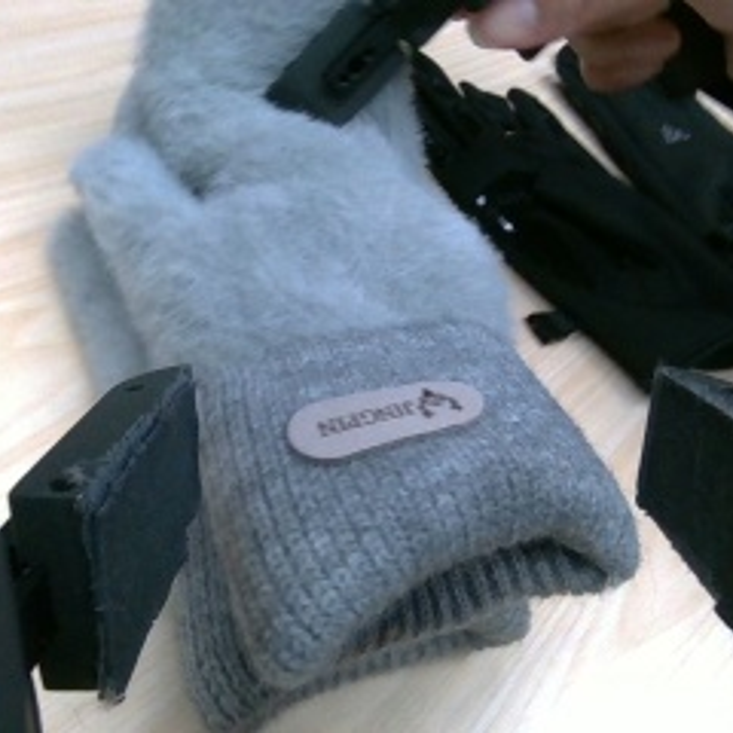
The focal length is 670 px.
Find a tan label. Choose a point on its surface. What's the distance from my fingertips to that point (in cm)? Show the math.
Where the fingertips would meet: pixel (420, 410), depth ≈ 11.4 cm
Tan label: pixel (343, 426), depth ≈ 13.5 cm
Ahead = object depth − fingertip depth = 13.5 − 11.4 = 2.1 cm
Right of the fingertips ≈ -1.4 cm
Down from the fingertips ≈ 0.5 cm
Total distance = √(ahead² + right² + down²) = √(2.1² + (-1.4)² + 0.5²) = 2.6 cm
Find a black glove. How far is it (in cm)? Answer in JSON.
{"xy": [636, 282], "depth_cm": 26.5}
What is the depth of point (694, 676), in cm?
18.4
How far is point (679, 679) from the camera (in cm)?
18.2
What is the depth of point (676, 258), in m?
0.281
